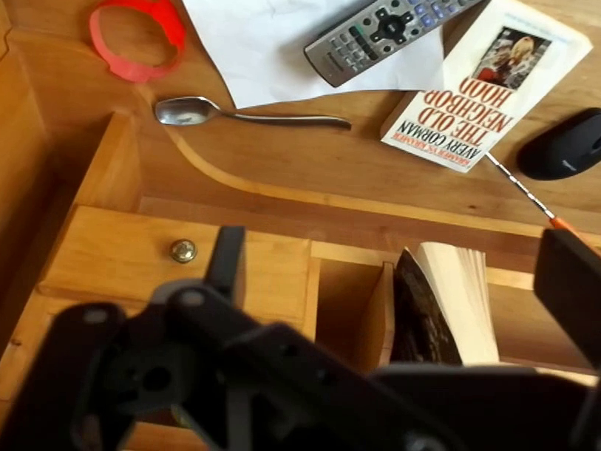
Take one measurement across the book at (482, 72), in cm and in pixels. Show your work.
Actual size ≈ 17.8 cm
Endpoints: (404, 151), (542, 13)
Size in the image = √((542 - 404)² + (151 - 13)²) = 195 px
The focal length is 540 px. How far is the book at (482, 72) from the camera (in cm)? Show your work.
Depth = focal length · actual size / size in the image = 540 · 17.8 / 195 = 49.3 cm
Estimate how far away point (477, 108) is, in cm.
51.6
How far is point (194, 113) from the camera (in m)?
0.56
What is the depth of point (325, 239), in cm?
66.2
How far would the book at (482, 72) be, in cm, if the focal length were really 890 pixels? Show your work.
Depth = focal length · actual size / size in the image = 890 · 17.8 / 195 = 81.2 cm
